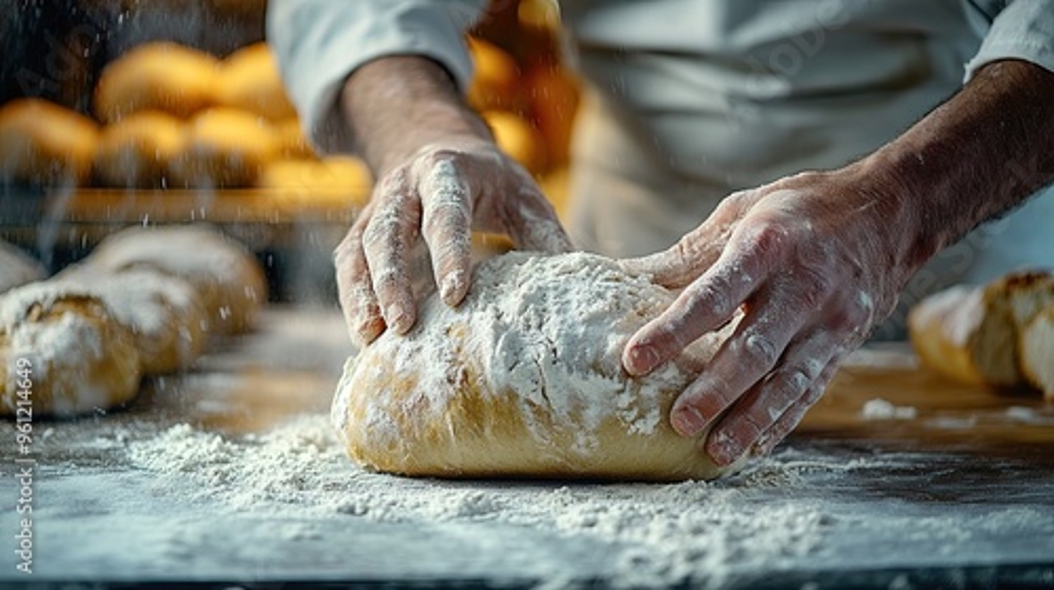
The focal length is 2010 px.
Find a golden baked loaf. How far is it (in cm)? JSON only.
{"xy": [523, 380], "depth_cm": 108.7}
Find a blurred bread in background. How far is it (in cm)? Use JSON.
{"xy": [157, 81], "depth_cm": 210.7}
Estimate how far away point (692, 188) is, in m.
1.664
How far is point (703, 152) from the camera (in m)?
1.615
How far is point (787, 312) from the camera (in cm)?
106.7
